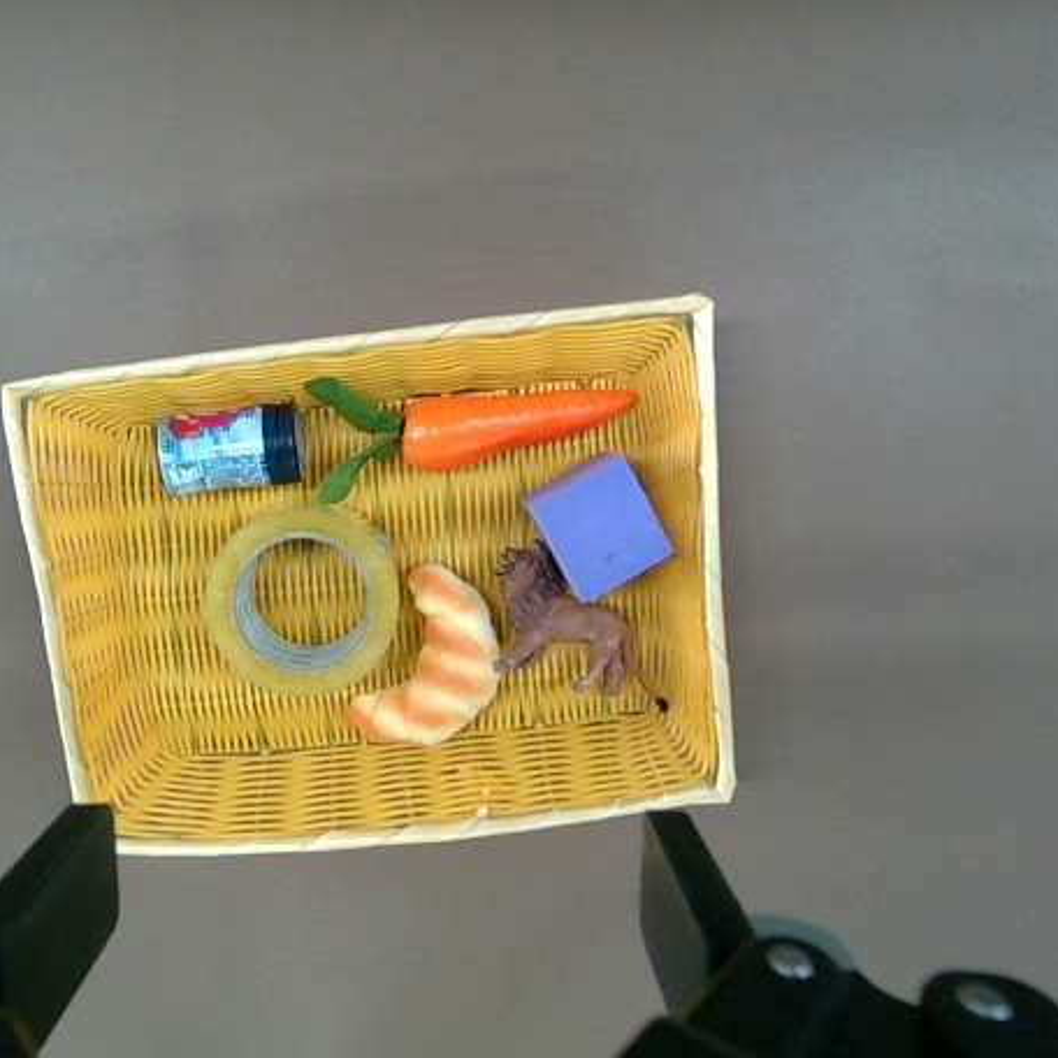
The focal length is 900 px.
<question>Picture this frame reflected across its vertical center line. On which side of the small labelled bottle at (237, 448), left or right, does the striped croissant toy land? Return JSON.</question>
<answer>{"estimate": "left"}</answer>
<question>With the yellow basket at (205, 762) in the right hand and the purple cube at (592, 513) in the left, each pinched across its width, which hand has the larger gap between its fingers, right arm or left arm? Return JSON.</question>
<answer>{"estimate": "right arm"}</answer>
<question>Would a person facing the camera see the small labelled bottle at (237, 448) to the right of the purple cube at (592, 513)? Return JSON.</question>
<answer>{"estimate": "yes"}</answer>
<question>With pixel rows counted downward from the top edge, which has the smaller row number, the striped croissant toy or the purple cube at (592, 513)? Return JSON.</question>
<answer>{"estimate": "the purple cube"}</answer>
